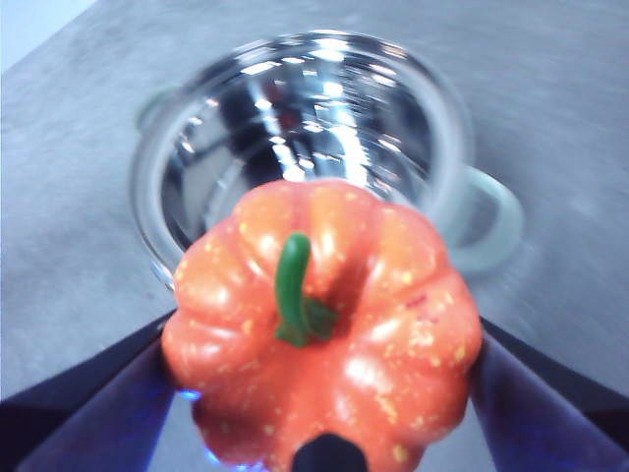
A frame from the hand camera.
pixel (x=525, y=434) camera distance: 0.100 m.
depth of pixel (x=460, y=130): 0.297 m.
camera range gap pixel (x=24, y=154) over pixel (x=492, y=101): 0.091 m.
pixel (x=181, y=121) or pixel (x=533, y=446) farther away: Pixel (x=181, y=121).
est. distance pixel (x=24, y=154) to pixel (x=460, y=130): 0.553 m.
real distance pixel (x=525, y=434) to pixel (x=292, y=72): 0.337 m.
